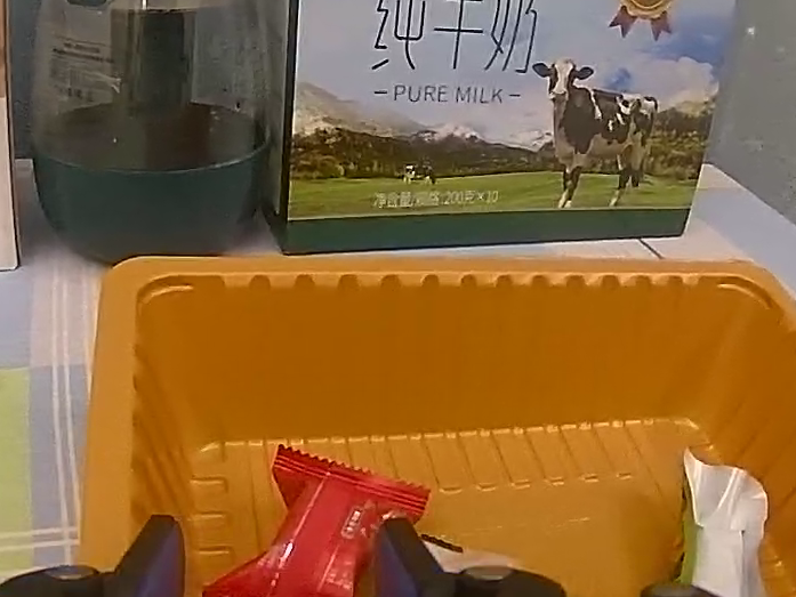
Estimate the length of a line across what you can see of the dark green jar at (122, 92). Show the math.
Actual span ≈ 11.9 cm
Edges: (34, 85), (270, 106)
Span in the image = √((270 − 34)² + (106 − 85)²) = 237 px
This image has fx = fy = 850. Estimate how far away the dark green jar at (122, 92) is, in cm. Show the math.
Distance = focal length × actual span / span in the image = 850 × 11.9 / 237 = 42.7 cm
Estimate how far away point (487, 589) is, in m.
0.098
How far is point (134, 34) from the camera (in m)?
0.372
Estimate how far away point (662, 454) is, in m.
0.325
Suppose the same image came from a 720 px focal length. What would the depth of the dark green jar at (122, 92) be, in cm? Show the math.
Distance = focal length × actual span / span in the image = 720 × 11.9 / 237 = 36.2 cm
